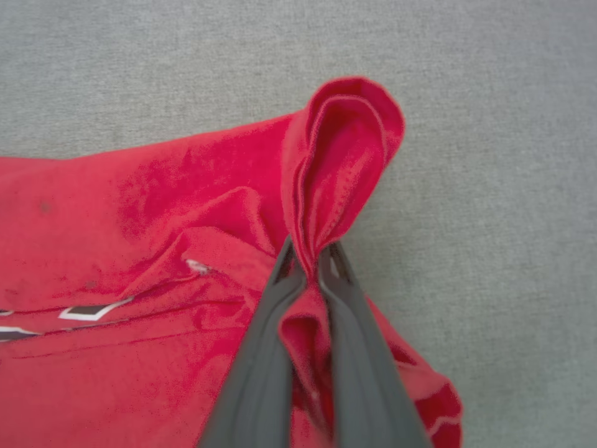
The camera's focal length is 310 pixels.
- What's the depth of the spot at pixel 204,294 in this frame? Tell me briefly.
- Somewhere near 5.4 inches.
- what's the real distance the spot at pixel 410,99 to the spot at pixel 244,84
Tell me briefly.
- Straight line: 3.5 inches.
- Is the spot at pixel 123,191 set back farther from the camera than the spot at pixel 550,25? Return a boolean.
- False
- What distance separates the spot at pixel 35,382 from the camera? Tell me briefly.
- Around 5.4 inches.
